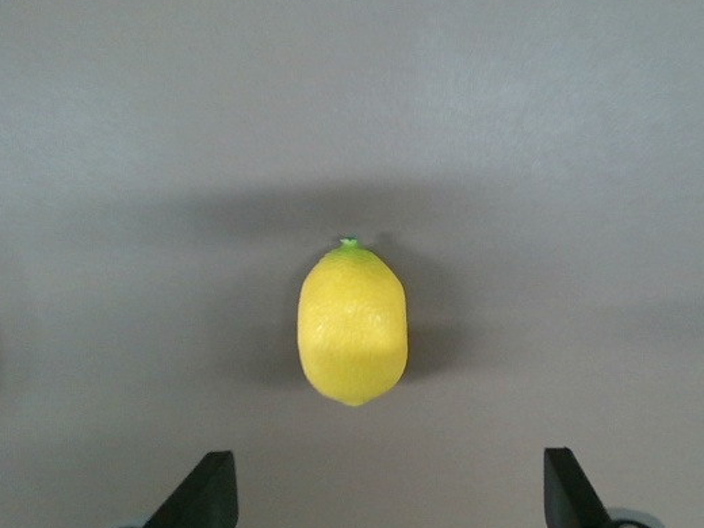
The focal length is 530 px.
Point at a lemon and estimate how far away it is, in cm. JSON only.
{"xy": [351, 337], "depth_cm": 26.5}
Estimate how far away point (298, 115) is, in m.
0.30
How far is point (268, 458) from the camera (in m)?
0.34
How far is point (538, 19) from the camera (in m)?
0.28
